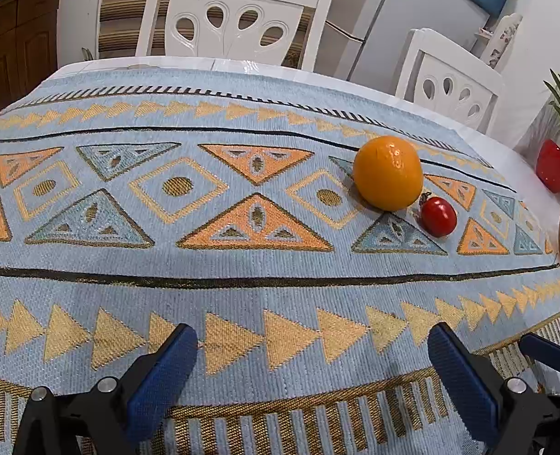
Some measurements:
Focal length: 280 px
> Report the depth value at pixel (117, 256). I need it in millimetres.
127 millimetres.
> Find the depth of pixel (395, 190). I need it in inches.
7.0 inches.
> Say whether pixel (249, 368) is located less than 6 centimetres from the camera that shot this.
No.
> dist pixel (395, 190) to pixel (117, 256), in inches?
6.8 inches.
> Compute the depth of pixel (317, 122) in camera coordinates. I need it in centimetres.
25.1 centimetres.
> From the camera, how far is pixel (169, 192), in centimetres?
16.2 centimetres.
